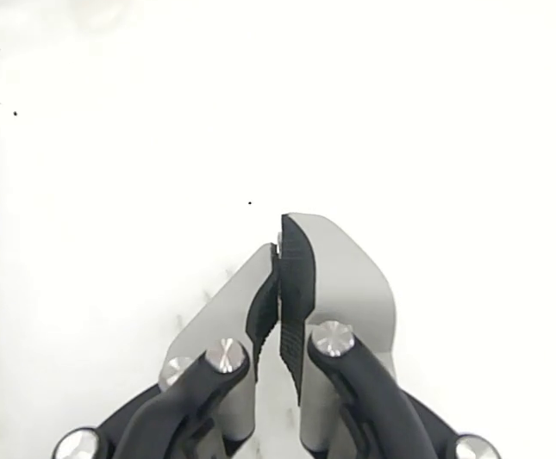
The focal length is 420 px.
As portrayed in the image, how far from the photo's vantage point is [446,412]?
0.16m

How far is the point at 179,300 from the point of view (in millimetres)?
168

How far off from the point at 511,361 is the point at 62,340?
190 millimetres

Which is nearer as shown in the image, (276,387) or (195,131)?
(276,387)

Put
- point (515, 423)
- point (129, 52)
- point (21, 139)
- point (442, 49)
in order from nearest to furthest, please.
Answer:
point (515, 423)
point (21, 139)
point (129, 52)
point (442, 49)

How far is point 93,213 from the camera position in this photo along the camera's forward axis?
181 millimetres

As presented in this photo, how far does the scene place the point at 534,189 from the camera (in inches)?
8.47

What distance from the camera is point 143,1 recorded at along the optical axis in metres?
0.24

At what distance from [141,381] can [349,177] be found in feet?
0.43

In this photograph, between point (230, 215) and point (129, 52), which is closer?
point (230, 215)

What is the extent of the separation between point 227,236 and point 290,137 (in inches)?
2.51

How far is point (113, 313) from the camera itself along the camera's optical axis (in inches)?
6.43

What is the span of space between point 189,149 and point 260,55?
7.3 centimetres

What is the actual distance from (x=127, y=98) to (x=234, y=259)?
105 mm

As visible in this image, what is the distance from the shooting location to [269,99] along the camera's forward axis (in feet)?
0.71

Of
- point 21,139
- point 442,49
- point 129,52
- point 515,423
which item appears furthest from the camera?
point 442,49

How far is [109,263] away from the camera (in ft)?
0.56

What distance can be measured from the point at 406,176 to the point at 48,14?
220 millimetres

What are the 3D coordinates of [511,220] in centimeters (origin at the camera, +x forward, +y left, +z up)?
(20.6, -11.7, 0.5)

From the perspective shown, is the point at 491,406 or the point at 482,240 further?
the point at 482,240

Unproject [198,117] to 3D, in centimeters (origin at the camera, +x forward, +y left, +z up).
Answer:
(20.9, 3.9, 5.7)

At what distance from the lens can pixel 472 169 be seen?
21.5 cm

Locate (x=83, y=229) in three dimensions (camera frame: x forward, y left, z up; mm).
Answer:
(177, 85, 0)
